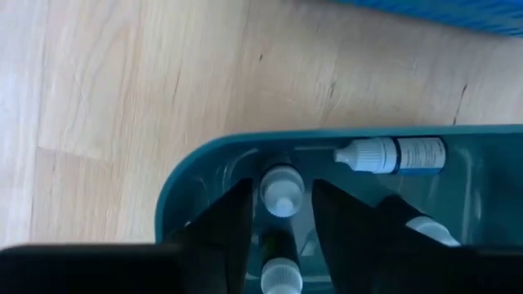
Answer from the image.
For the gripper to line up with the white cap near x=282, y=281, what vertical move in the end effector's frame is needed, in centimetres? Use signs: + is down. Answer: +3.3
